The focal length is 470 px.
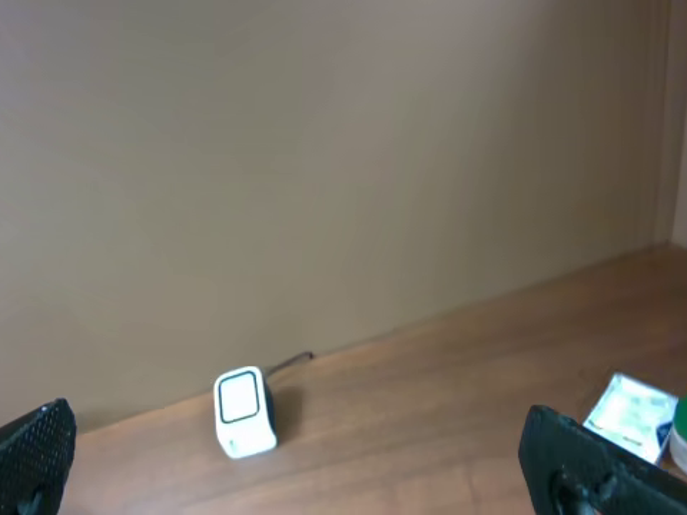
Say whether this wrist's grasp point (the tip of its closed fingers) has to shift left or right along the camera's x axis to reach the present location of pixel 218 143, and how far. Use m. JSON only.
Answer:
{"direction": "left", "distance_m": 0.170}

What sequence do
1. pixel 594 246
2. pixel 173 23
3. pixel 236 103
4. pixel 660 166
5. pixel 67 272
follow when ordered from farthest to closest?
pixel 594 246 > pixel 660 166 > pixel 67 272 > pixel 236 103 > pixel 173 23

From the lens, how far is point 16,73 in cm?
55.1

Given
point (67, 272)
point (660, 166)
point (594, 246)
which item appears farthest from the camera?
point (594, 246)

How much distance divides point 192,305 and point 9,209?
0.32 m

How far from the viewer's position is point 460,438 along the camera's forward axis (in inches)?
27.03

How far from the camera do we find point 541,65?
0.67m

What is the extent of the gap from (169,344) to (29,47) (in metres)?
0.52

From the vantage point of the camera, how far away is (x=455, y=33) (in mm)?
623

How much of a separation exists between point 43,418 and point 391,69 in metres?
0.63

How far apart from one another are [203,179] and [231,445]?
0.43 m

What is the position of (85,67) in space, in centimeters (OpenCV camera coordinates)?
(-33.3, -24.4, 56.3)

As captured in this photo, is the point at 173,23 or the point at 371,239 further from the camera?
the point at 371,239

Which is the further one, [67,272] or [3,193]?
[67,272]

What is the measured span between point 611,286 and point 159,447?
0.85m

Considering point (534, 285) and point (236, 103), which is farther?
point (534, 285)

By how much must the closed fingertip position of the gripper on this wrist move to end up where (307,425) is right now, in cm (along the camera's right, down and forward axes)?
(-5.3, 24.8, 68.4)

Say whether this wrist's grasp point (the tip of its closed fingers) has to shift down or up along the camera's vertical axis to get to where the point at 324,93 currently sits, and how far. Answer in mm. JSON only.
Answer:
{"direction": "up", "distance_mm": 259}

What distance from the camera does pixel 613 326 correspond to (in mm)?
766

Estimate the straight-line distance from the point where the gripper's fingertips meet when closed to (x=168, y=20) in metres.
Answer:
0.60

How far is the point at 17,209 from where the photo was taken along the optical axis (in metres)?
0.65

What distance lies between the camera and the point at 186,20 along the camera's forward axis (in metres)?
0.56

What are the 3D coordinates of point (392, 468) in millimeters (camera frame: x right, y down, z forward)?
(69, 304, 678)

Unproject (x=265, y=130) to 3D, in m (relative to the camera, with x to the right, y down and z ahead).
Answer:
(-0.112, -0.179, 0.648)

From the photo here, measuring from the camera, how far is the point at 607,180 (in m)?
0.79

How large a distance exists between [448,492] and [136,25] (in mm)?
723

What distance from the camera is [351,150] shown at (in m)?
0.69
